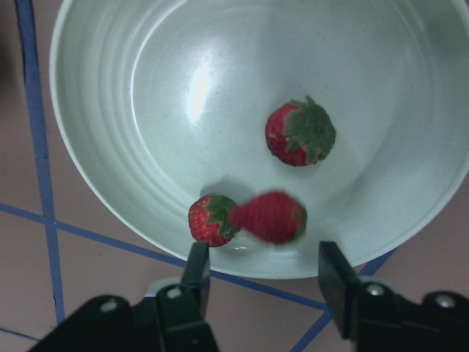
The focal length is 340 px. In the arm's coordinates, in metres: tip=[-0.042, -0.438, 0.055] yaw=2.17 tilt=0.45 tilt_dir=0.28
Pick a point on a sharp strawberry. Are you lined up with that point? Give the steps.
Sharp strawberry: at (211, 218)
Going straight down, the gripper lands at: (271, 213)
Error right in the image ≈ -0.034 m
Error up in the image ≈ -0.011 m
Image right, in the arm's axes = (cos(yaw), sin(yaw)) = (cos(2.17), sin(2.17)) = (-0.564, 0.826)
Image up, in the arm's axes = (-sin(yaw), cos(yaw)) = (-0.826, -0.564)
Move = error right × image right + error up × image up = -0.034 × (-0.564, 0.826) + (-0.011) × (-0.826, -0.564) = (0.028, -0.022) m
Target = tip + move = (-0.042, -0.438) + (0.028, -0.022) = (-0.014, -0.460) m
Distance to move = √(0.028² + (-0.022)²) = 0.036 m
Lined up (within 0.02 m)? 0.036 ≥ 0.02, so no
